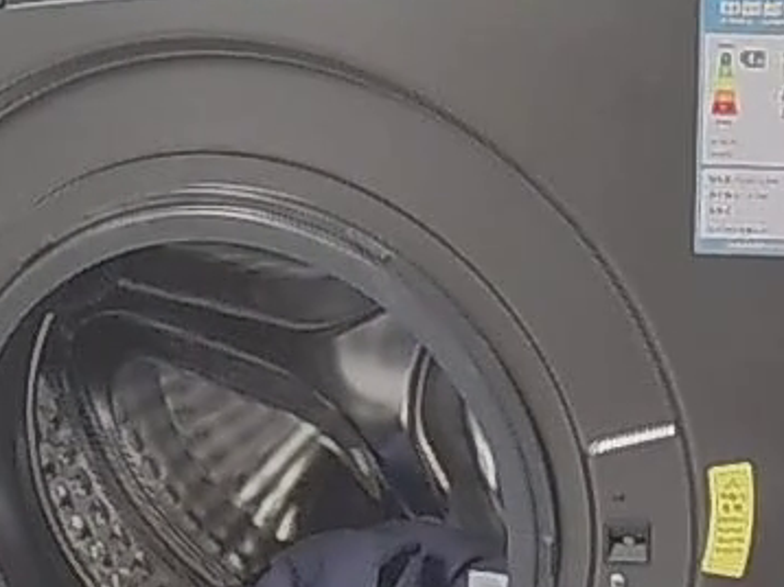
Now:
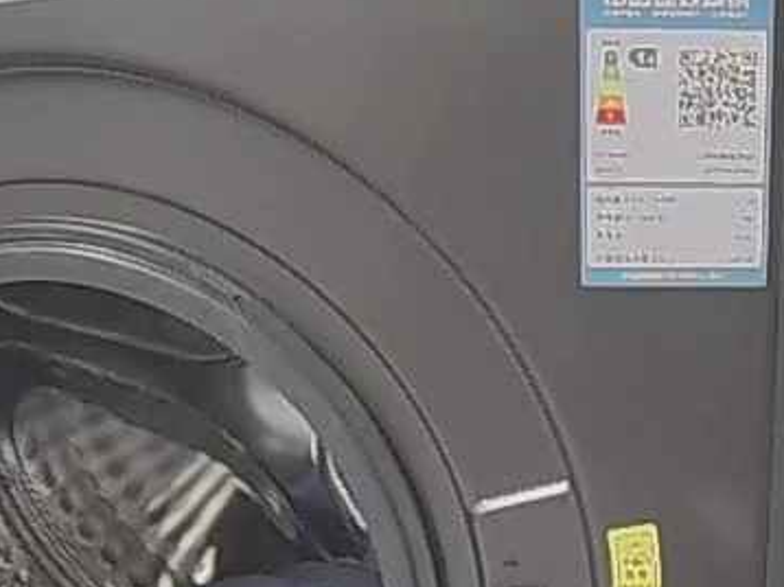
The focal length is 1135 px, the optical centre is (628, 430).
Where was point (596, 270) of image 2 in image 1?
[708, 239]
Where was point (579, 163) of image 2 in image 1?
[695, 146]
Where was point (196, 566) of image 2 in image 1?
[277, 526]
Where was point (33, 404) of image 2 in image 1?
[130, 374]
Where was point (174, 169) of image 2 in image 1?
[332, 145]
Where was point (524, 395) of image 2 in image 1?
[639, 347]
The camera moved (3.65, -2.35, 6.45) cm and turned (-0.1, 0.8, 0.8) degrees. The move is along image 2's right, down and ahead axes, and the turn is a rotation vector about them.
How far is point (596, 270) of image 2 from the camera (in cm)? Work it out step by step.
Match in image 1: (708, 239)
Lens distortion: small
With the camera's turn undone = (708, 239) rotated by (0.1, -0.8, -0.8) degrees = (689, 236)
Shift in x = 689 - 596 = 93 px
Pixels from centre = 689 - 628 = 61 px
Depth = (focal length * move right - pixels from centre * move ahead) / shift = (1135 * 3.65 - 61 * 6.45) / 93 = (4142.75 - 393.45) / 93 = 3749.3 / 93 = 40.3 cm
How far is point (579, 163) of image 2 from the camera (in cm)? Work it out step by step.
Match in image 1: (695, 146)
Lens distortion: small
With the camera's turn undone = (695, 146) rotated by (0.1, -0.8, -0.8) degrees = (675, 143)
Shift in x = 675 - 579 = 96 px
Pixels from centre = 675 - 628 = 47 px
Depth = (focal length * move right - pixels from centre * move ahead) / shift = (1135 * 3.65 - 47 * 6.45) / 96 = (4142.75 - 303.15) / 96 = 3839.6 / 96 = 40.0 cm
